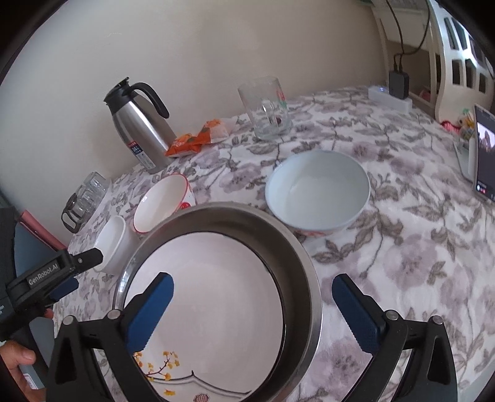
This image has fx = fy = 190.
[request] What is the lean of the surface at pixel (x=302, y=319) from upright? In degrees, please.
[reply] 87
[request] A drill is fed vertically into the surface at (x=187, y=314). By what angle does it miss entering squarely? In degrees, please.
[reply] 6
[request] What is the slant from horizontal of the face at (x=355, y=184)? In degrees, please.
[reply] 48
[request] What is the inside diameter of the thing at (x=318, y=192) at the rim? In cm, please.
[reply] 11
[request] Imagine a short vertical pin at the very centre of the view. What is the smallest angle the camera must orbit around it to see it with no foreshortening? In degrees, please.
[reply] 45
